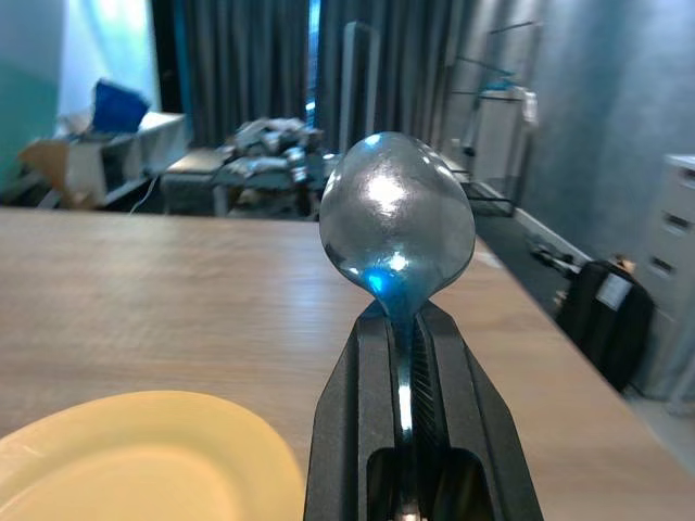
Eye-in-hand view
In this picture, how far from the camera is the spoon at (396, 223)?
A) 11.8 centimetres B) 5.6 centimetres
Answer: A)
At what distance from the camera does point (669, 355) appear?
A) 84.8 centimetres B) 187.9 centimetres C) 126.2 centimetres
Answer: C)
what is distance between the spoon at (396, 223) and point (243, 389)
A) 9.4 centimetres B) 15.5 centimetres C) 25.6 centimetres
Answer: C)
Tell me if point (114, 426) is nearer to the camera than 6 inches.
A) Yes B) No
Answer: B)
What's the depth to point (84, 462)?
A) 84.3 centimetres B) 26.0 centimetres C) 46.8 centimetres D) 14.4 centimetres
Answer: B)
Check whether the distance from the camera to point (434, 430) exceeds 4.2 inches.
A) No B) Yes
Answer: A)
